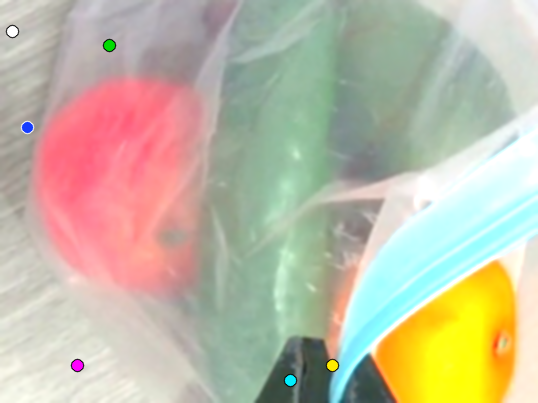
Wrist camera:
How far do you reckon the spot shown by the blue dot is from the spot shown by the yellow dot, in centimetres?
21.6
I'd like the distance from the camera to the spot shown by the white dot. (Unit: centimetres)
30.3
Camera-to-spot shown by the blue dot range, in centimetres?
30.7
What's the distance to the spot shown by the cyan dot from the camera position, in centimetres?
12.0
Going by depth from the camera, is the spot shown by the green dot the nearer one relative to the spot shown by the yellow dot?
no
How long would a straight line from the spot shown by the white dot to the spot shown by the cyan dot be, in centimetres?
22.8
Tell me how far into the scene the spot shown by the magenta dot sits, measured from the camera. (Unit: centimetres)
32.2
